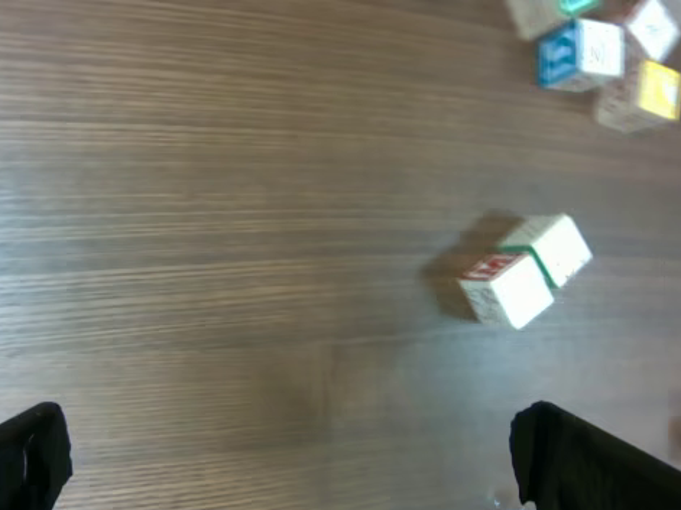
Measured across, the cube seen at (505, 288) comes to 1.6 inches.
